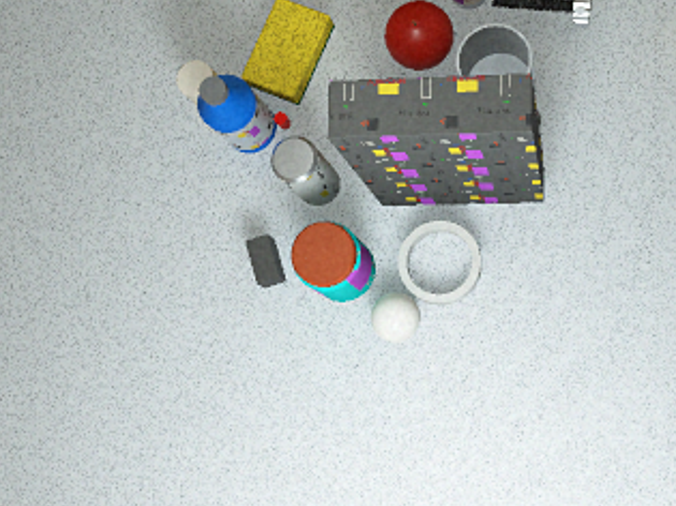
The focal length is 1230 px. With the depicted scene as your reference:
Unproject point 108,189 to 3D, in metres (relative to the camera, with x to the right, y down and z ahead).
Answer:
(-0.281, -0.078, 1.520)

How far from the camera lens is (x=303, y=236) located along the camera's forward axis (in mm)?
1334

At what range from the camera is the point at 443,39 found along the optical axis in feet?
4.607

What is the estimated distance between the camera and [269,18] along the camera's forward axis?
1.479 metres

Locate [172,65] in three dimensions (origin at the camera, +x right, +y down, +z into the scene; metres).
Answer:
(-0.205, -0.234, 1.530)

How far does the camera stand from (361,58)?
148.3cm

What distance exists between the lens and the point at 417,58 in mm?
1409

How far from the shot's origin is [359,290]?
4.598 ft

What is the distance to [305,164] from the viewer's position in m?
1.334

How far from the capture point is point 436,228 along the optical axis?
140.7cm
